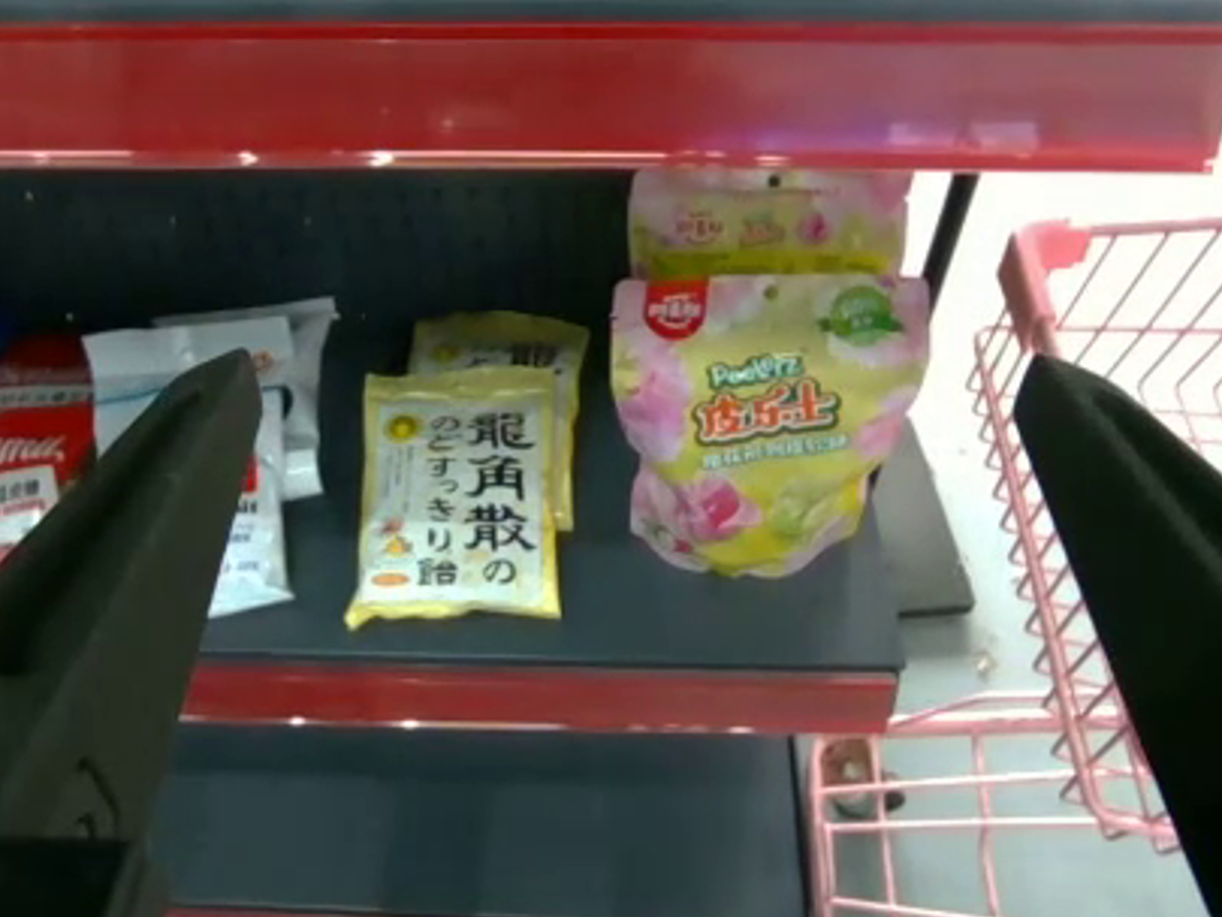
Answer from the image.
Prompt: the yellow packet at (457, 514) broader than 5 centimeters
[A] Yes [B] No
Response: A

